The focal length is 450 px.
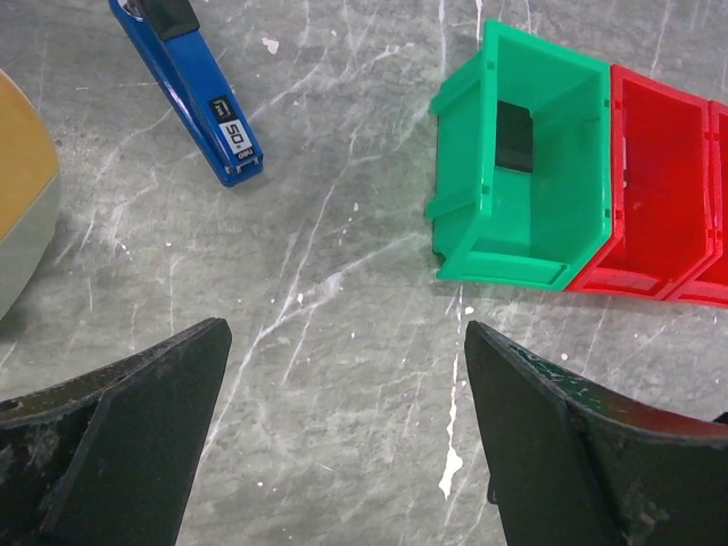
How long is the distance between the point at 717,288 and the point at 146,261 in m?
0.51

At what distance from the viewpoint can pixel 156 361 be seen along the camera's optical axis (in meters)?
0.11

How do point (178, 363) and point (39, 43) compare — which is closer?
point (178, 363)

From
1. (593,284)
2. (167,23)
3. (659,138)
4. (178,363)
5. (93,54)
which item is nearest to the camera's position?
(178,363)

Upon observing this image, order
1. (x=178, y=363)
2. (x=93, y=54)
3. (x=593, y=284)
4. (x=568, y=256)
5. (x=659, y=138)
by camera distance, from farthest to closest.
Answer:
(x=659, y=138) > (x=593, y=284) > (x=568, y=256) > (x=93, y=54) > (x=178, y=363)

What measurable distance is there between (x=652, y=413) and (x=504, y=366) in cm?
4.2

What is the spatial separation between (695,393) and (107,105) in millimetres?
604

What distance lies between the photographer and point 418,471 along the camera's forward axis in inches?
13.68

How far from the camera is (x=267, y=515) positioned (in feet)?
1.00

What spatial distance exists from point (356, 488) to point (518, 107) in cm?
35.2

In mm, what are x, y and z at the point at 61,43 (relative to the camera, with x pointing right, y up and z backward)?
(-192, 148, -281)

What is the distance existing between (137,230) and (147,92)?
9.4cm

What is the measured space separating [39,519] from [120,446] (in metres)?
0.02

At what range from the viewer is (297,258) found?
326 mm

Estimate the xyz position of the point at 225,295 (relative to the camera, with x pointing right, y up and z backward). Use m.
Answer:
(-0.094, -0.013, -0.306)

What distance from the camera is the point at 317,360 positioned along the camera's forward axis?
326 mm

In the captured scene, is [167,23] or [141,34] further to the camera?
[141,34]

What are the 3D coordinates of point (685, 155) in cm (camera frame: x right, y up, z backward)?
(29.2, 10.9, -39.8)

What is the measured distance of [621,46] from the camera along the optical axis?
474mm

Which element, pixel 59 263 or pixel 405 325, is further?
pixel 405 325

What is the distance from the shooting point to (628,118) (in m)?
0.41

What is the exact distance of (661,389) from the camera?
45.4 cm

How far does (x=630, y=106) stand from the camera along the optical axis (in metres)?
0.39
